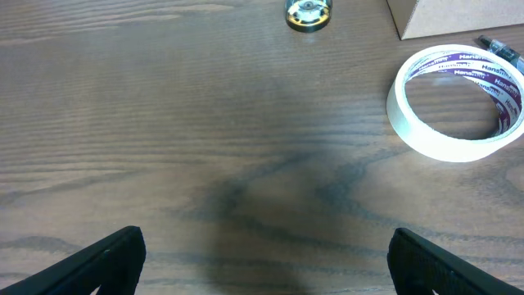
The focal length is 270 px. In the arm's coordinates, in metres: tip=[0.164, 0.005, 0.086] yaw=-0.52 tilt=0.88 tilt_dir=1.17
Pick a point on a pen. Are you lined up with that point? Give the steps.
Pen: at (499, 45)
Spot straight below the gripper: (281, 253)
Gap right in the picture ~ 0.184 m
Gap up in the picture ~ 0.161 m
Picture right, in the arm's axes = (cos(yaw), sin(yaw)) = (cos(-0.52), sin(-0.52)) = (0.868, -0.497)
Picture up, in the arm's axes = (-sin(yaw), cos(yaw)) = (0.497, 0.868)
Move = gap right * picture right + gap up * picture up = 0.184 * (0.868, -0.497) + 0.161 * (0.497, 0.868) = (0.240, 0.048) m
New position = tip + move = (0.164, 0.005) + (0.240, 0.048) = (0.404, 0.053) m
Length of the move = sqrt(0.240**2 + 0.048**2) = 0.245 m
Lined up (within 0.02 m)? 0.245 >= 0.02, so no
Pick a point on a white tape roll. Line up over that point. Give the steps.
White tape roll: at (464, 61)
Spot straight below the gripper: (281, 253)
Gap right in the picture ~ 0.147 m
Gap up in the picture ~ 0.141 m
Picture right, in the arm's axes = (cos(yaw), sin(yaw)) = (cos(-0.52), sin(-0.52)) = (0.868, -0.497)
Picture up, in the arm's axes = (-sin(yaw), cos(yaw)) = (0.497, 0.868)
Move = gap right * picture right + gap up * picture up = 0.147 * (0.868, -0.497) + 0.141 * (0.497, 0.868) = (0.198, 0.049) m
New position = tip + move = (0.164, 0.005) + (0.198, 0.049) = (0.362, 0.054) m
Length of the move = sqrt(0.198**2 + 0.049**2) = 0.204 m
Lined up before moving (within 0.02 m)? 0.204 >= 0.02, so no
